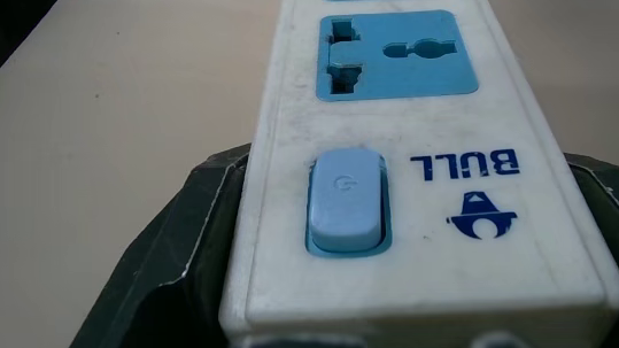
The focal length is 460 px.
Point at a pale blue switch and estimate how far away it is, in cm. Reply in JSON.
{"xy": [346, 213], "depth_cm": 6.5}
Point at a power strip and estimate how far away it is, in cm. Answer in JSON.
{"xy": [415, 218], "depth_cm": 6.7}
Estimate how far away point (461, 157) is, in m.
0.074
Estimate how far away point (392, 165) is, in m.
0.074
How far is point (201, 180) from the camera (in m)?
0.074
